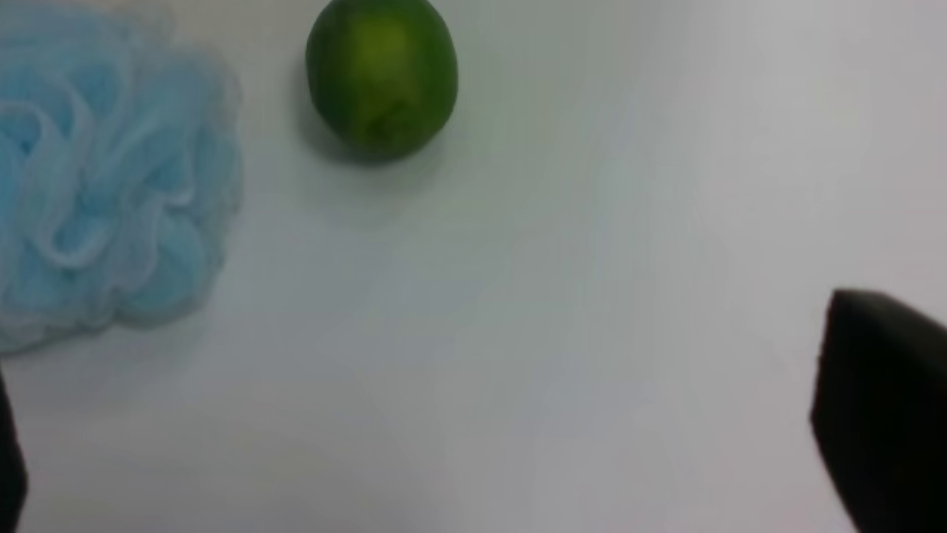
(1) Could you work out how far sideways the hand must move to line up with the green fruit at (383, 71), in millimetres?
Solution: 28 mm left
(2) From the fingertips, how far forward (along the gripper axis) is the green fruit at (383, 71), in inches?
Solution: 7.2 in
